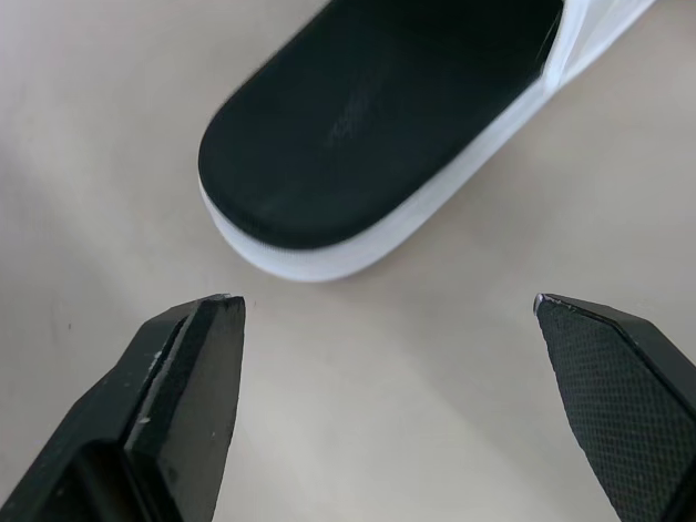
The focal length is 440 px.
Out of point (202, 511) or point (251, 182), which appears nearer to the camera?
point (202, 511)

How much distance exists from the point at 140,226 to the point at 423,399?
12.1cm

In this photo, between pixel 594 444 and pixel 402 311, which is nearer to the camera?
pixel 594 444

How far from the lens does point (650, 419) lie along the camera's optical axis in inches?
2.50

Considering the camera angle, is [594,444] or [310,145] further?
[310,145]

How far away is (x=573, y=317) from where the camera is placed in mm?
85

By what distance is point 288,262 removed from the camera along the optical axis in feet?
0.429

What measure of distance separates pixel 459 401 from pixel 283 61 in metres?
0.120

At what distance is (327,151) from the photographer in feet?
0.419

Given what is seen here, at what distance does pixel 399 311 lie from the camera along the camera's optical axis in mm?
139

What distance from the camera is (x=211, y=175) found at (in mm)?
132

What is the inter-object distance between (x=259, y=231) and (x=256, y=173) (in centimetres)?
1.8

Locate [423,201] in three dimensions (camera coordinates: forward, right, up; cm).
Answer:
(13.1, 2.3, 1.8)

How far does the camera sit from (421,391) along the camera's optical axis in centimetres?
12.9

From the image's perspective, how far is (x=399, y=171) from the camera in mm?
123

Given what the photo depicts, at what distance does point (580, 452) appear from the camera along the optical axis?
0.101 m

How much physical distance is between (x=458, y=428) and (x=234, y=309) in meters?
0.074

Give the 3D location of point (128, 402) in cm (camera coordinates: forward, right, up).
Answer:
(5.7, -2.9, -1.9)

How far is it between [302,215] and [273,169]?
1.8cm

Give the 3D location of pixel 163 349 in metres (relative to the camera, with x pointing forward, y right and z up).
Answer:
(0.066, -0.028, -0.014)

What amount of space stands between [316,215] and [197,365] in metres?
0.063
